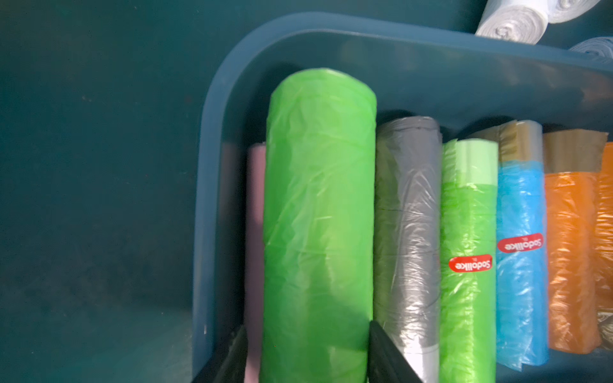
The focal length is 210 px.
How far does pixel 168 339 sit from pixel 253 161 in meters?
0.125

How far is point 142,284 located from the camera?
0.461 feet

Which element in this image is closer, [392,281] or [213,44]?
[392,281]

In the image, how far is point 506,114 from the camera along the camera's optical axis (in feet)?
0.481

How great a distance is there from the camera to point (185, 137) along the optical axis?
0.482 feet

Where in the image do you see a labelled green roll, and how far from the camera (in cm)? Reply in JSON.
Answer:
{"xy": [468, 232], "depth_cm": 12.9}

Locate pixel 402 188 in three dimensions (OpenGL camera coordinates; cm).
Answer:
(5.8, 1.0, -12.5)

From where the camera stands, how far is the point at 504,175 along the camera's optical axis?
0.140 m

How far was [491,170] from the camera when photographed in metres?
0.132

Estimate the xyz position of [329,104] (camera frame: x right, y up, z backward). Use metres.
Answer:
(0.010, 0.035, -0.078)

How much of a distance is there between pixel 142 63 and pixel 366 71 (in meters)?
0.145

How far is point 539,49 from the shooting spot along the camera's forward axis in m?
0.105

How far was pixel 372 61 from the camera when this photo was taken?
10.4cm

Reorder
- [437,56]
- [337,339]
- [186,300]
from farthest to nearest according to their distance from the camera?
[186,300]
[437,56]
[337,339]

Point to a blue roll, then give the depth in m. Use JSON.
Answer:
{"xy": [521, 265], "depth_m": 0.136}

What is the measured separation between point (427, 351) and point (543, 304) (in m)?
0.087

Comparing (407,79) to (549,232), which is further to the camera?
(549,232)

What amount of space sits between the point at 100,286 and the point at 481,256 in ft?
0.779

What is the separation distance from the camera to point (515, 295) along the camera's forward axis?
0.447 ft

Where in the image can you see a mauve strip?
[256, 232]

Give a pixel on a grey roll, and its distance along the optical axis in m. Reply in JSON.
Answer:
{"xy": [407, 216], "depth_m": 0.124}
